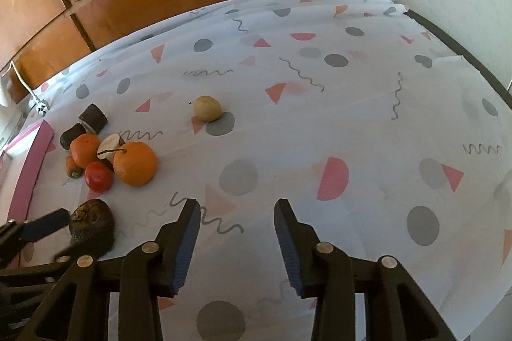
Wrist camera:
In 'from the camera, the chunk at (x=94, y=222) is on the ___ of the small yellowish fruit at (x=207, y=108)', which option is correct, right or left?
Left.
If the small yellowish fruit at (x=207, y=108) should be pushed away from the chunk at (x=94, y=222), do the fingers go on its right or left side in the camera image?
Left.
